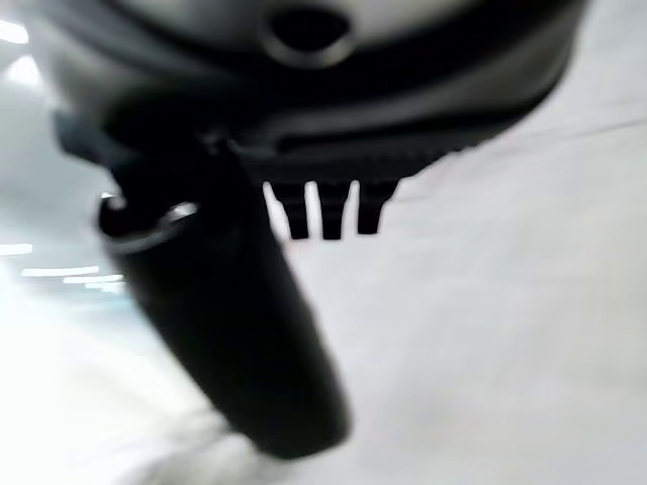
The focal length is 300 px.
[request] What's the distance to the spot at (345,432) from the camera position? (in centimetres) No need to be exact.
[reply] 12 centimetres.
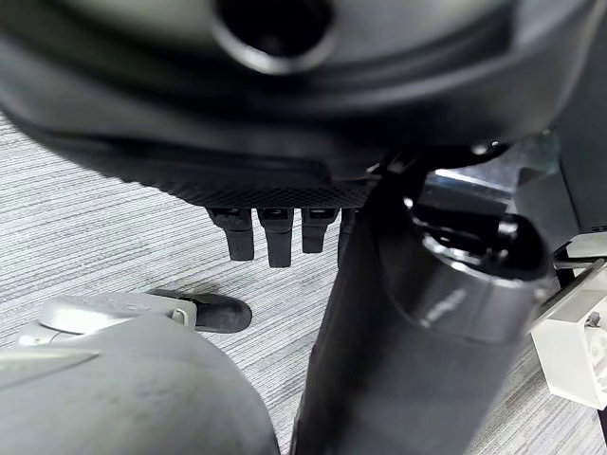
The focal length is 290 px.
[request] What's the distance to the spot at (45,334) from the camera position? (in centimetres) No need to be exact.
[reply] 28 centimetres.
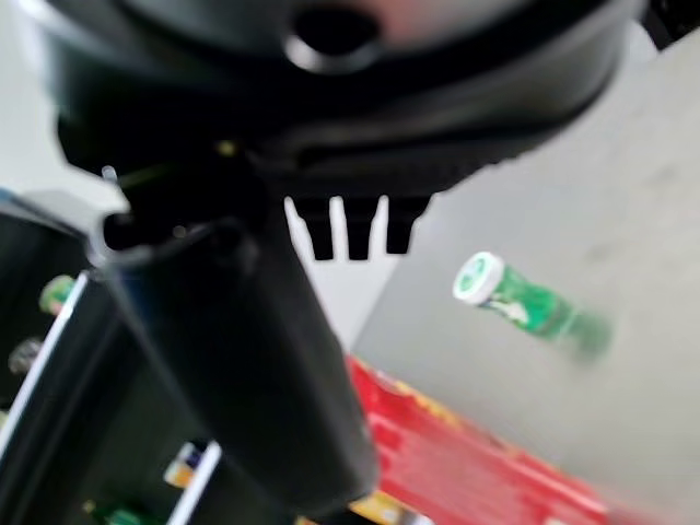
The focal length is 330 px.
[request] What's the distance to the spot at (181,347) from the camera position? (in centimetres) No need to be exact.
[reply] 6 centimetres.
